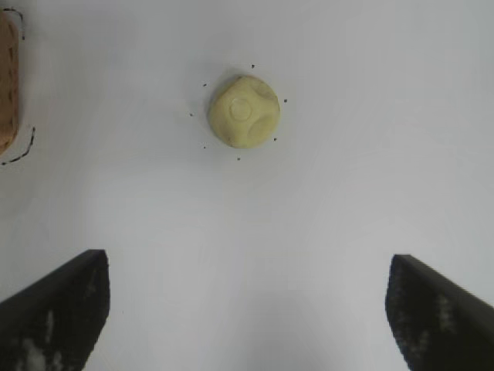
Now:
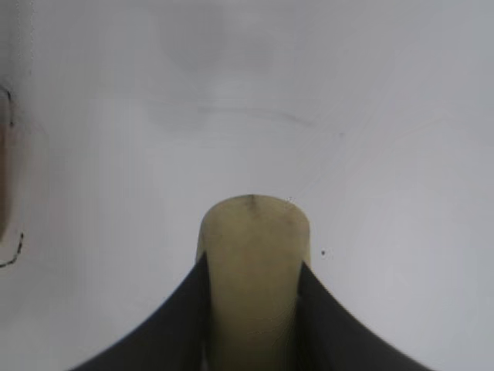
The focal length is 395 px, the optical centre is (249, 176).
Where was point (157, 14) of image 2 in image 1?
out of view
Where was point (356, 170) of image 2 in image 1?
[302, 22]
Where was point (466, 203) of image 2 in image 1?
[396, 34]
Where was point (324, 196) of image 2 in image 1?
[279, 47]
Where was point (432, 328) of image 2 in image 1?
[387, 144]
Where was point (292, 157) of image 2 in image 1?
[248, 19]
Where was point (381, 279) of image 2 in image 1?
[337, 109]
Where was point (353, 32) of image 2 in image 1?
out of view
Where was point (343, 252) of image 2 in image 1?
[301, 92]
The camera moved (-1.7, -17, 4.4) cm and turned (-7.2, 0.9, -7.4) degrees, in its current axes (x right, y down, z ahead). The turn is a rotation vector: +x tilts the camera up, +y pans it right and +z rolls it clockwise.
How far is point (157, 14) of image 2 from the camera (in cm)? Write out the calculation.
Same point in image 1: out of view, so can't triangulate
Estimated depth ≈ 29.2 cm
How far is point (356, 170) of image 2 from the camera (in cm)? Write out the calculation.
Same point in image 1: (302, 22)
Lens distortion: small
Without the rotation = (302, 22) rotated by (7.2, -0.9, 7.4) degrees = (322, -29)
Shift in y = -29 - 170 = -199 px
Pixels from centre = -29 - 176 = -205 px
Depth = (focal length × move down - pixels from centre × move ahead) / shift = (395 × (-17) - (-205) × 4.4) / (-199) = (-6715 - (-902)) / (-199) = -5813 / (-199) = 29.2 cm
